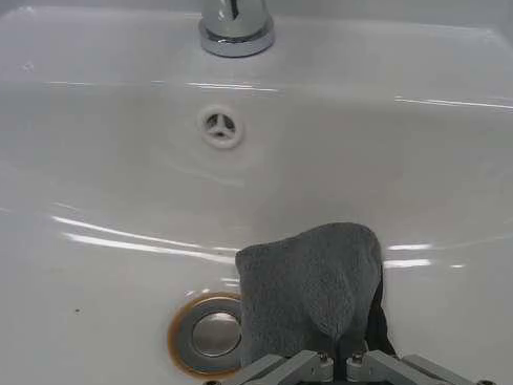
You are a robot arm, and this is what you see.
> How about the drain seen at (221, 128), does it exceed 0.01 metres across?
yes
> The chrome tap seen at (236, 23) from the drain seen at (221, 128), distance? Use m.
0.067 metres
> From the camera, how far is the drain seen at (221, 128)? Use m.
0.251 metres
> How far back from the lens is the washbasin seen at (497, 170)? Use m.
0.245 metres
